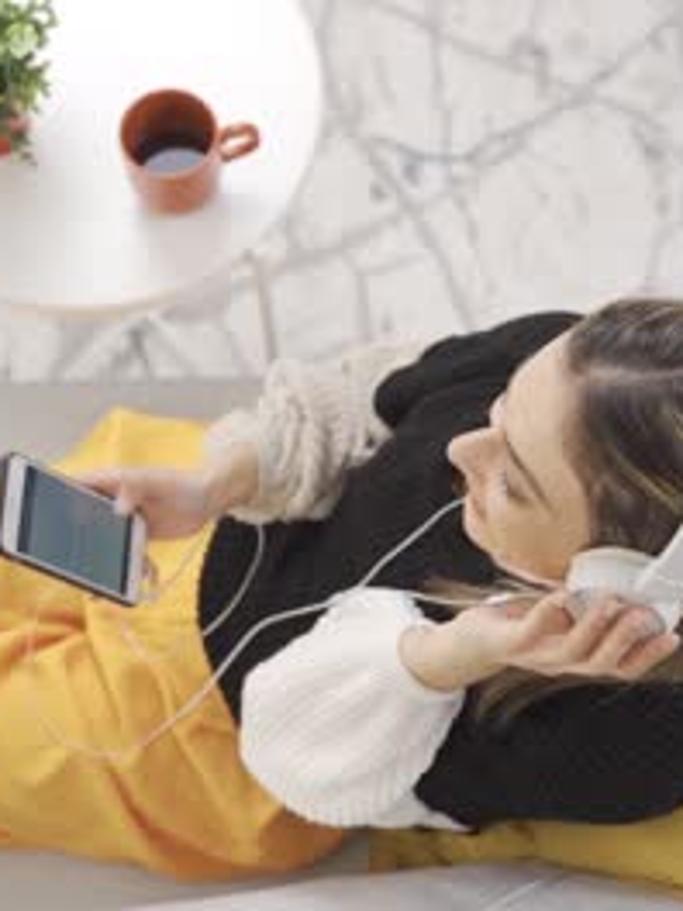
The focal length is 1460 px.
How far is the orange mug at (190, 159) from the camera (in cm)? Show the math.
Opposite edges: (119, 142), (261, 142)
Actual span: about 14.1 cm
Span in pixels = 261 - 119 = 142 px
Depth = focal length * actual span / span in pixels = 1460 * 14.1 / 142 = 145.0 cm
